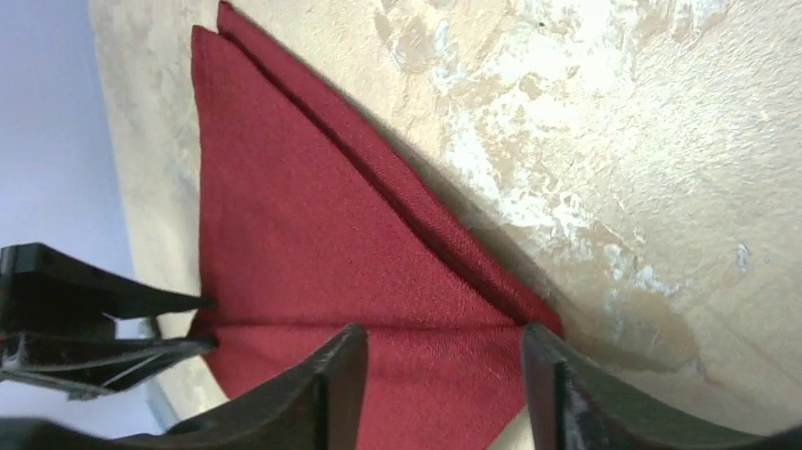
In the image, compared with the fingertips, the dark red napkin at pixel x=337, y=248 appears higher.
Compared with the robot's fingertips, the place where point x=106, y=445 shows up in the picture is lower.
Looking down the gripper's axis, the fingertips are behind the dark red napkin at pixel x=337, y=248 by 7.4 cm.
